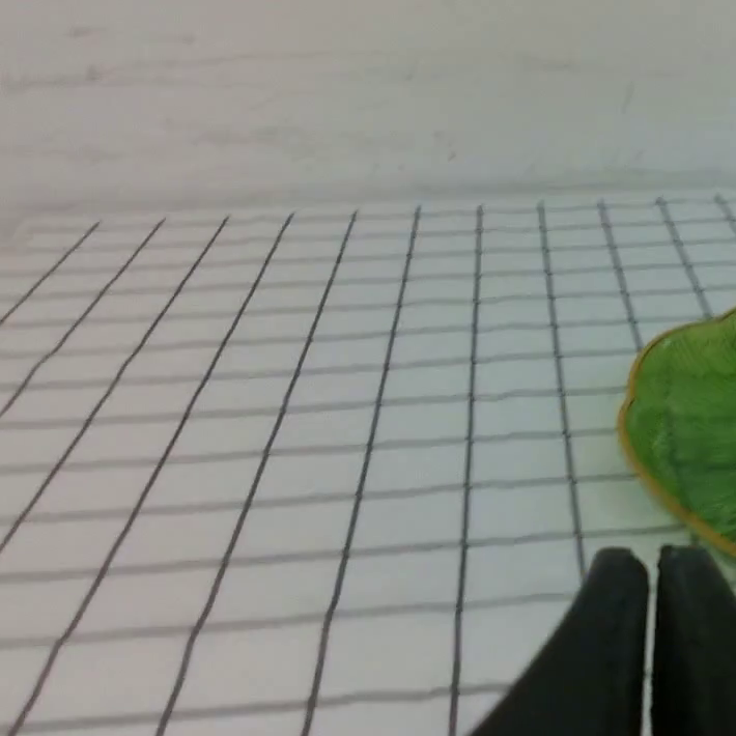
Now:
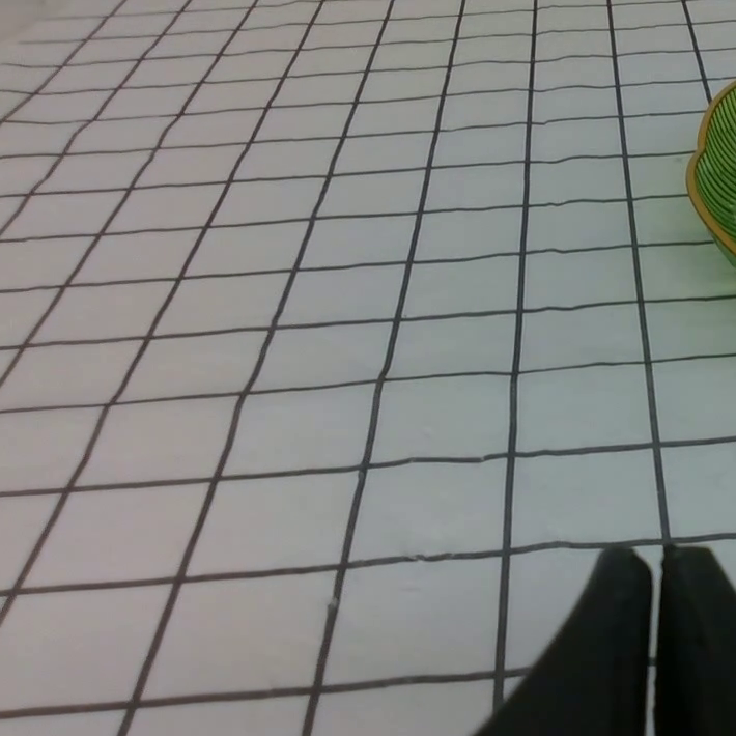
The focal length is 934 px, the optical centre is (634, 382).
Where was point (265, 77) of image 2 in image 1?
[222, 312]
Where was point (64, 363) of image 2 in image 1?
[10, 605]
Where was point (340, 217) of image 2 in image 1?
[291, 452]
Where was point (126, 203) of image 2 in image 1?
[80, 438]
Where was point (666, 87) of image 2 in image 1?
[598, 329]
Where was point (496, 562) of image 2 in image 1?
out of view
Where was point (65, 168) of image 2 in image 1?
[20, 401]
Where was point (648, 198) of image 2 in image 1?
[583, 434]
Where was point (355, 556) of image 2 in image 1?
out of view
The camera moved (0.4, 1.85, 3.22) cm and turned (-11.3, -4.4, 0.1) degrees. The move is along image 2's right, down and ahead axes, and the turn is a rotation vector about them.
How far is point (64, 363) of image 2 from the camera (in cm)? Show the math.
Same point in image 1: (10, 605)
Lens distortion: small
With the camera's turn undone = (10, 605) rotated by (11.3, 4.4, -0.1) degrees = (123, 412)
Shift in x = 123 − 64 = 59 px
Pixels from centre = 123 − 634 = -511 px
Depth = (focal length × move right − pixels from centre × move ahead) ÷ shift = (934 × 0.4 − (-511) × 3.22) ÷ 59 = (373.6 − (-1645.42)) ÷ 59 = 2019.02 ÷ 59 = 34.2 cm
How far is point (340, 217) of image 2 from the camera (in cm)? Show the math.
Same point in image 1: (291, 452)
Lens distortion: small
With the camera's turn undone = (291, 452) rotated by (11.3, 4.4, -0.1) degrees = (369, 268)
Shift in y = 268 − 217 = 51 px
Pixels from centre = 268 − 382 = -114 px
Depth = (focal length × move down − pixels from centre × move ahead) ÷ shift = (934 × 1.85 − (-114) × 3.22) ÷ 51 = (1727.9 − (-367.08)) ÷ 51 = 2094.98 ÷ 51 = 41.1 cm
